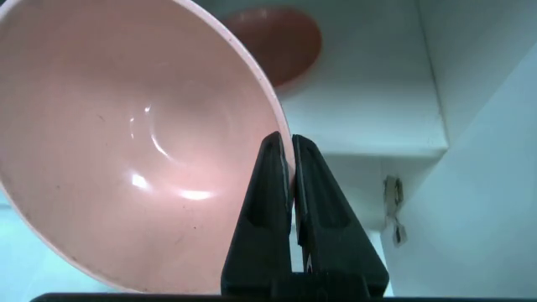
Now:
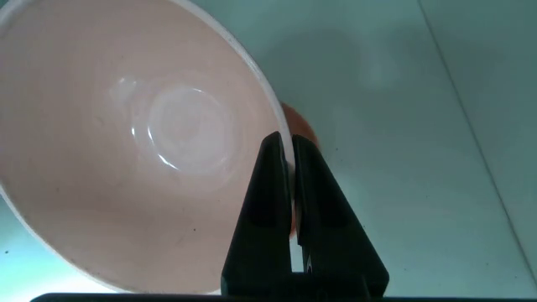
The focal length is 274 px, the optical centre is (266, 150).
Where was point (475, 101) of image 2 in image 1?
out of view
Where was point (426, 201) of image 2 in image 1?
[383, 57]
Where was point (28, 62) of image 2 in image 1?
out of view
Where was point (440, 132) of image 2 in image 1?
[398, 20]
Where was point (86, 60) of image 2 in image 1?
out of view
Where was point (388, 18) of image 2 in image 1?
out of view
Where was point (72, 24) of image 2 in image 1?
out of view
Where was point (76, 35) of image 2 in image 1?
out of view
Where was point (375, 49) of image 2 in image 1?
out of view
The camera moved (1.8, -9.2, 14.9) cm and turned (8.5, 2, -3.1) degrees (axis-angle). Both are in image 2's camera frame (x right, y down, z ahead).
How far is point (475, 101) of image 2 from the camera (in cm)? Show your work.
Same point in image 1: out of view, so can't triangulate
Depth: about 23.1 cm
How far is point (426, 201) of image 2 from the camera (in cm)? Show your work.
Same point in image 1: (383, 57)
Lens distortion: small
Without the rotation = (383, 57) rotated by (-8.5, -2, 3.1) degrees = (371, 107)
Shift in y = 107 - 201 = -94 px
Pixels from centre = 107 - 150 = -43 px
Depth = (focal length * move down - pixels from centre * move ahead) / shift = (274 * (-9.2) - (-43) * 14.9) / (-94) = (-2520.8 - (-640.7)) / (-94) = -1880.1 / (-94) = 20.0 cm
